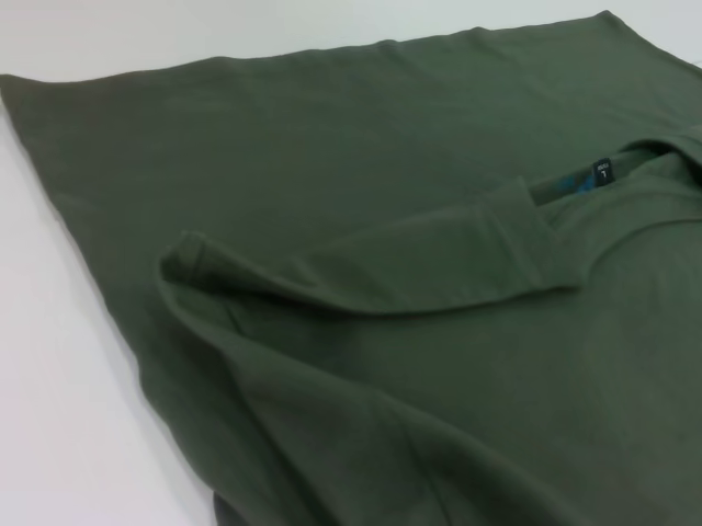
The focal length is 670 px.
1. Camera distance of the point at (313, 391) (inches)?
Looks like 10.1 in.
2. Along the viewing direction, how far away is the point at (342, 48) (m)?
Estimated at 0.494 m.
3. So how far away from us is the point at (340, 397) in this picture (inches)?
About 10.0 in from the camera.
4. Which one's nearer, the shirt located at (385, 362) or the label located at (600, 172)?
The shirt sits closer.
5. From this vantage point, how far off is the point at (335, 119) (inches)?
About 16.4 in.
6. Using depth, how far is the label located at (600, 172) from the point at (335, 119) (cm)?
I get 16.3 cm.
